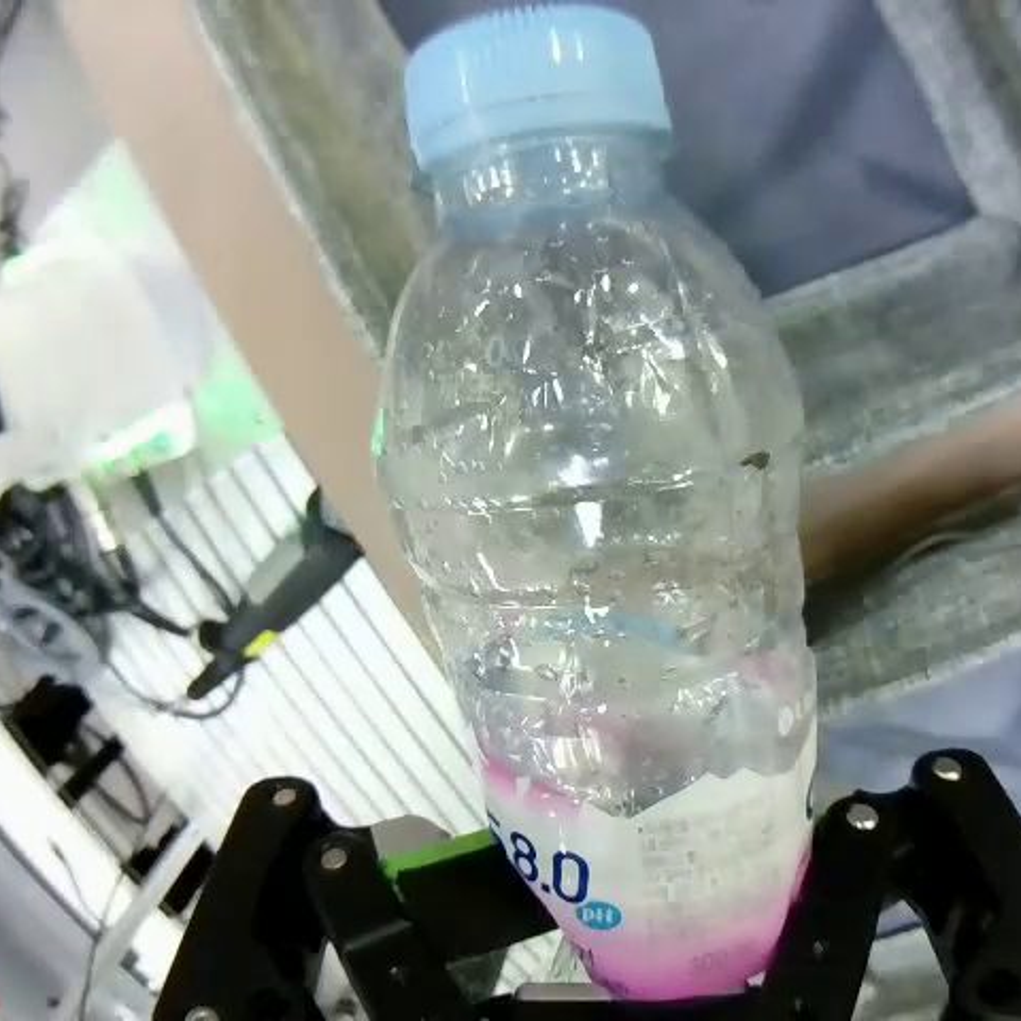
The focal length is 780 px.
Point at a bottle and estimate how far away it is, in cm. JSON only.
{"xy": [588, 424], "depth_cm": 8.0}
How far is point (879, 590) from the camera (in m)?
0.264
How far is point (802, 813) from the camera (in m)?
0.092
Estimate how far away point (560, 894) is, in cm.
9.1
